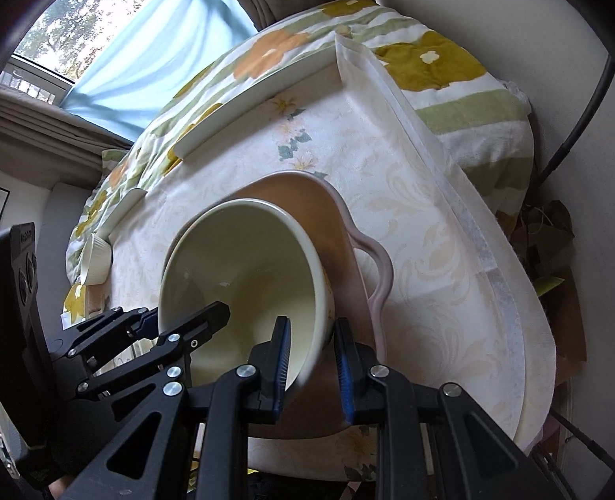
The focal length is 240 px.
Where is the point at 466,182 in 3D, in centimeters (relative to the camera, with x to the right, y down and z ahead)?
(7.7, -3.4, 9.6)

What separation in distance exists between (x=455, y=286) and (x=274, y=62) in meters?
0.796

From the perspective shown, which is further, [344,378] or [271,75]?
[271,75]

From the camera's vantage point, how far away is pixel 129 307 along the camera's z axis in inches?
11.88

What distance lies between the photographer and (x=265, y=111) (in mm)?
250

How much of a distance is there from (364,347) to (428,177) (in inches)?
4.93

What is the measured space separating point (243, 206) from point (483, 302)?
0.152 m

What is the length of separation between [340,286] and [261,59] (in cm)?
87.0

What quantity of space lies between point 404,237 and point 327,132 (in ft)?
0.404

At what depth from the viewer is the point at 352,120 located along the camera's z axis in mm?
200

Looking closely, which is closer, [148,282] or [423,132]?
[423,132]

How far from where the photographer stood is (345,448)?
0.132 meters

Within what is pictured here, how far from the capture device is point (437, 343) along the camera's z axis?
0.129 meters

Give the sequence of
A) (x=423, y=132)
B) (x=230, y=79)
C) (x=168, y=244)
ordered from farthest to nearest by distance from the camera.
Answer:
(x=230, y=79) > (x=168, y=244) > (x=423, y=132)

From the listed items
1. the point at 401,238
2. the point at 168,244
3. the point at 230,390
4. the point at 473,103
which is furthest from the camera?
the point at 473,103

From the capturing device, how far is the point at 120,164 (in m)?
1.029

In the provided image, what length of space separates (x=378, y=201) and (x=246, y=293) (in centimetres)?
11.3

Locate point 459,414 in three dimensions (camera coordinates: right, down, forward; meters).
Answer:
(0.044, 0.047, 0.047)

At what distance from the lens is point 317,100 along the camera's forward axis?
224mm

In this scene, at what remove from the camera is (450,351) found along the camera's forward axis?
0.407ft

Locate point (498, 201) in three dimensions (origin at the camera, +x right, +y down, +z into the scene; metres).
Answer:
(0.395, -0.106, 0.380)

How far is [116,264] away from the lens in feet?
1.181

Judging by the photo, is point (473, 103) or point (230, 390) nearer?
point (230, 390)
